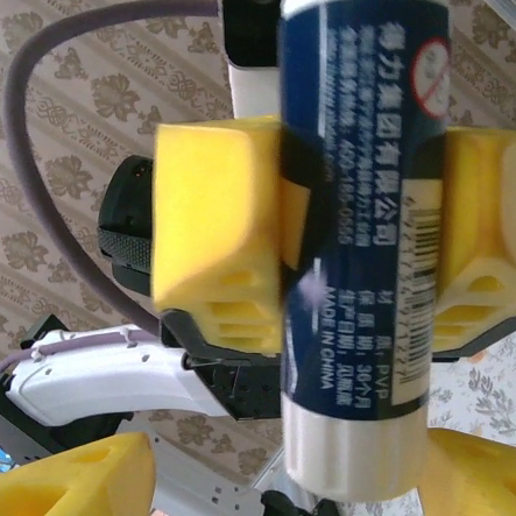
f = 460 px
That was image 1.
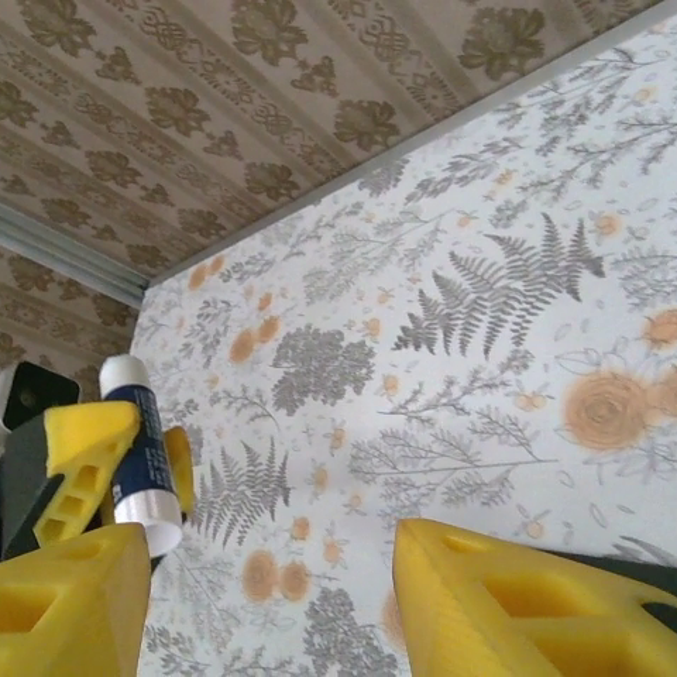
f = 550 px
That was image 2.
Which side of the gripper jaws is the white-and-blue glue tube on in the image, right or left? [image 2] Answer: left
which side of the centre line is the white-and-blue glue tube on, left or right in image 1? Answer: right
